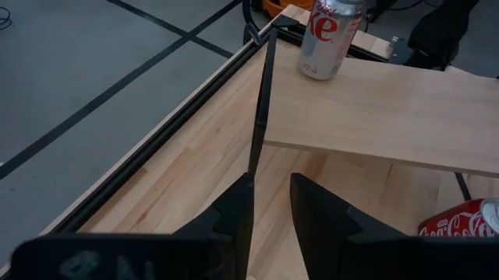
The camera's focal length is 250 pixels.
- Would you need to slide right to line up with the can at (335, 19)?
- Yep.
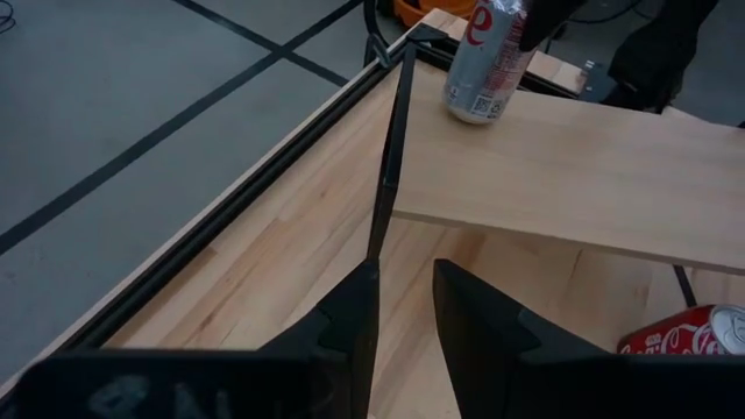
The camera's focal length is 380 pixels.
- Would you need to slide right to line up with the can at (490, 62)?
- Yep.
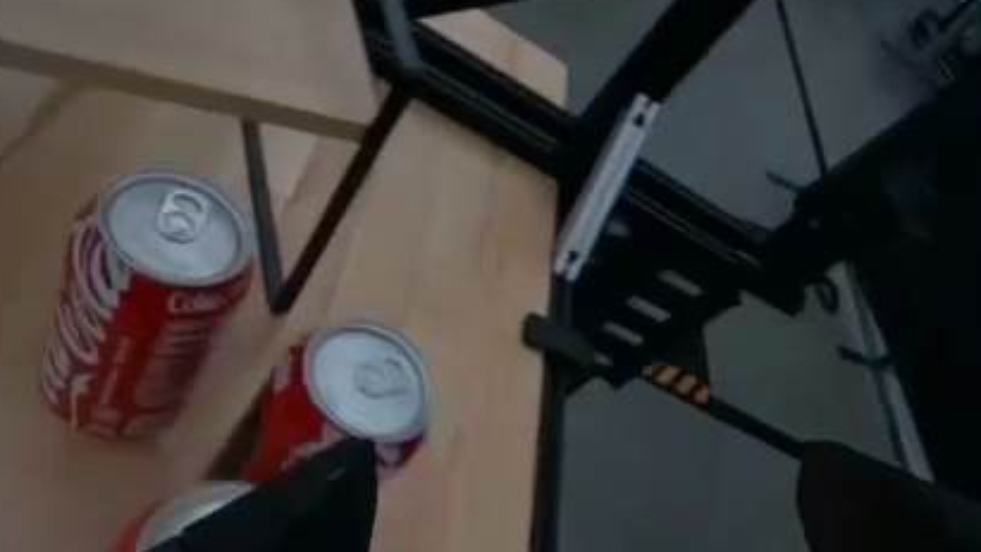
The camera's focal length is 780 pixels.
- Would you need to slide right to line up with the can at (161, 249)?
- Nope.
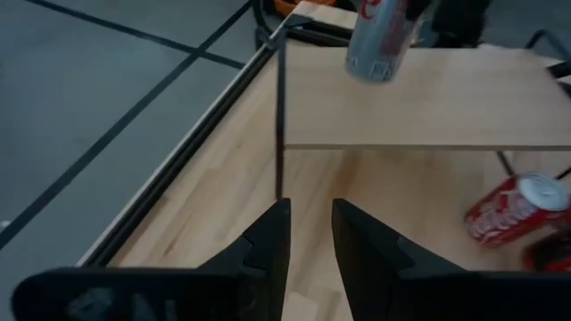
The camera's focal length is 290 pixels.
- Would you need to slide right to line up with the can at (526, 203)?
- Yep.
